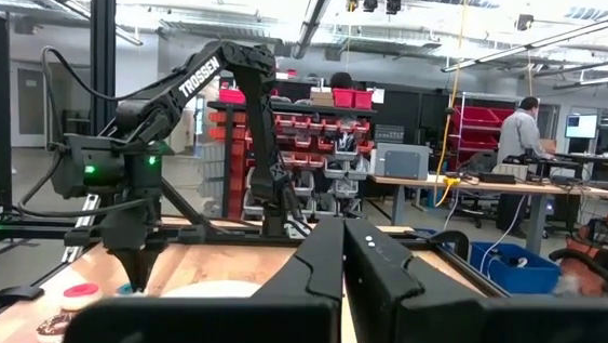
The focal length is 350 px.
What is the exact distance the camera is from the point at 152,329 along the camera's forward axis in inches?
1.36

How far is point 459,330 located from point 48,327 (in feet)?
1.682

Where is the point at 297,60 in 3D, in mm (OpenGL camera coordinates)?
(-90, 1556, -4850)

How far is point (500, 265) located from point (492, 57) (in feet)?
11.329

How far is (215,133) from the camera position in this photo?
100.41 inches

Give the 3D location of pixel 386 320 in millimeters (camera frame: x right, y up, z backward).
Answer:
(15, -27, -63)

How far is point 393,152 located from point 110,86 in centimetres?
182.4

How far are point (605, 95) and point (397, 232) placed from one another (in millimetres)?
5928

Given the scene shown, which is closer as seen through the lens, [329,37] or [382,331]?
[382,331]

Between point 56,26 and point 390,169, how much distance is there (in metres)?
4.686

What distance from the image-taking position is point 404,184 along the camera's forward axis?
7.190 feet

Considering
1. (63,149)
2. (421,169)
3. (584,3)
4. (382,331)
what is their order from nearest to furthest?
(382,331) → (63,149) → (421,169) → (584,3)

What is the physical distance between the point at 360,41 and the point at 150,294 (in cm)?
481.3

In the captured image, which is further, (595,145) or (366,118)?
(595,145)

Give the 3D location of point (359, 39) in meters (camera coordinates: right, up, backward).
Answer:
(0.757, 1.810, -4.743)

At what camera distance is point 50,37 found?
14.455 feet

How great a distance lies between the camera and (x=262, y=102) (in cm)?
67.6

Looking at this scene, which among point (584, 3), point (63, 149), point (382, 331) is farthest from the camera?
point (584, 3)

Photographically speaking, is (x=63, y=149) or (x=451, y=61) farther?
(x=451, y=61)

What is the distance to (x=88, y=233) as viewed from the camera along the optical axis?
18.49 inches

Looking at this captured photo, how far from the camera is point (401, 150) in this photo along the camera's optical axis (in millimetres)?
2239

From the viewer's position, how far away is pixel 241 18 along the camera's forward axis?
457.3 centimetres

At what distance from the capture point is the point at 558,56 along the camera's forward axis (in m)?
4.762
